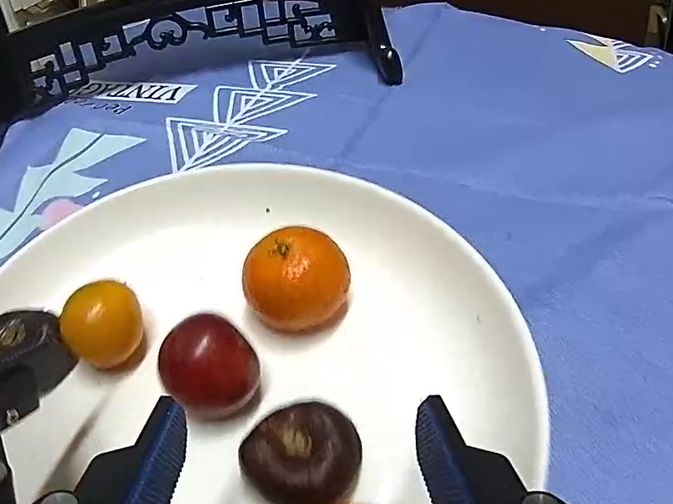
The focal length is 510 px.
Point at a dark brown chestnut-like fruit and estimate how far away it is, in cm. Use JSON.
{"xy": [301, 456], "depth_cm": 15.8}
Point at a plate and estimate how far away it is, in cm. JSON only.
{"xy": [431, 321], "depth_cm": 20.7}
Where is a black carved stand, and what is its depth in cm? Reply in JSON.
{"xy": [306, 2], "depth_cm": 41.0}
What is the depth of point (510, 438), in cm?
15.5
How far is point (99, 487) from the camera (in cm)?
8.3
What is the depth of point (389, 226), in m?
0.23
